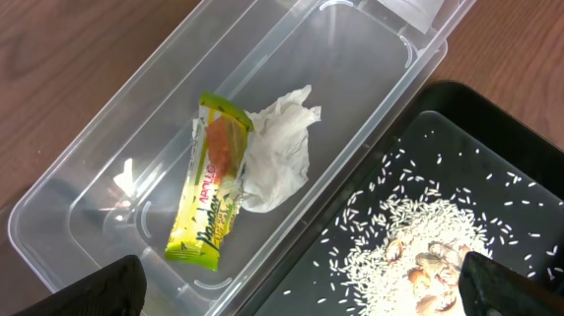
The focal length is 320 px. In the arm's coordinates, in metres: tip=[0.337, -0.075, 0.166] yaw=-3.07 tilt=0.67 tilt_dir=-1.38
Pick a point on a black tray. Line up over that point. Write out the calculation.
Black tray: at (535, 187)
Going straight down, the gripper lands at: (316, 257)
Gap right in the image ≈ 0.181 m
Gap up in the image ≈ 0.057 m
Image right, in the arm's axes = (cos(yaw), sin(yaw)) = (cos(-3.07), sin(-3.07)) = (-0.997, -0.072)
Image up, in the arm's axes = (-sin(yaw), cos(yaw)) = (0.072, -0.997)
Move = gap right × image right + gap up × image up = 0.181 × (-0.997, -0.072) + 0.057 × (0.072, -0.997) = (-0.176, -0.070) m
New position = tip + move = (0.337, -0.075) + (-0.176, -0.070) = (0.161, -0.145) m
Distance to move = √((-0.176)² + (-0.070)²) = 0.189 m
Lined up to begin with (within 0.02 m)? 0.189 ≥ 0.02, so no
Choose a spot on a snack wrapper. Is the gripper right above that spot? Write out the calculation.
Snack wrapper: at (215, 187)
Going straight down, the gripper lands at: (316, 257)
Gap right in the image ≈ -0.074 m
Gap up in the image ≈ 0.051 m
Image right, in the arm's axes = (cos(yaw), sin(yaw)) = (cos(-3.07), sin(-3.07)) = (-0.997, -0.072)
Image up, in the arm's axes = (-sin(yaw), cos(yaw)) = (0.072, -0.997)
Move = gap right × image right + gap up × image up = -0.074 × (-0.997, -0.072) + 0.051 × (0.072, -0.997) = (0.077, -0.046) m
New position = tip + move = (0.337, -0.075) + (0.077, -0.046) = (0.414, -0.121) m
Distance to move = √(0.077² + (-0.046)²) = 0.090 m
Lined up (within 0.02 m)? 0.090 ≥ 0.02, so no
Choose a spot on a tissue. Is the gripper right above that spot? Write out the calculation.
Tissue: at (278, 152)
Going straight down, the gripper lands at: (316, 257)
Gap right in the image ≈ -0.028 m
Gap up in the image ≈ 0.082 m
Image right, in the arm's axes = (cos(yaw), sin(yaw)) = (cos(-3.07), sin(-3.07)) = (-0.997, -0.072)
Image up, in the arm's axes = (-sin(yaw), cos(yaw)) = (0.072, -0.997)
Move = gap right × image right + gap up × image up = -0.028 × (-0.997, -0.072) + 0.082 × (0.072, -0.997) = (0.034, -0.080) m
New position = tip + move = (0.337, -0.075) + (0.034, -0.080) = (0.371, -0.155) m
Distance to move = √(0.034² + (-0.080)²) = 0.087 m
Lined up (within 0.02 m)? 0.087 ≥ 0.02, so no
